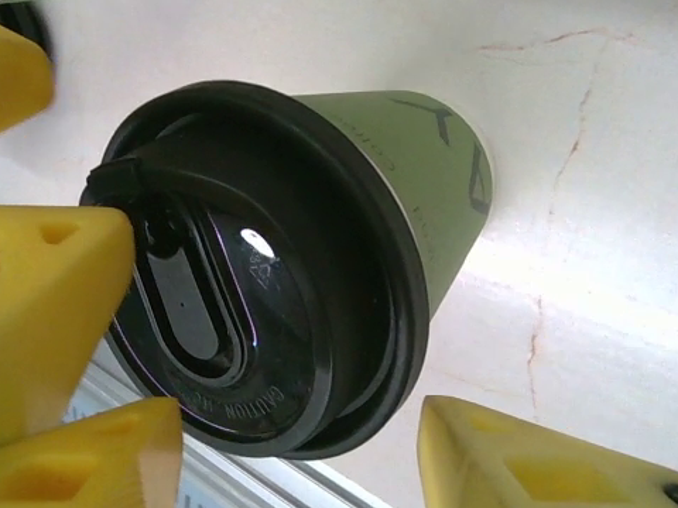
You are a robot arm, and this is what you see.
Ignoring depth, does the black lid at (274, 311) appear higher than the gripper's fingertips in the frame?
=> Yes.
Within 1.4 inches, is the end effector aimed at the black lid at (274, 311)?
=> Yes.
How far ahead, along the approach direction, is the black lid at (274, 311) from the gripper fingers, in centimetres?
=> 1.4
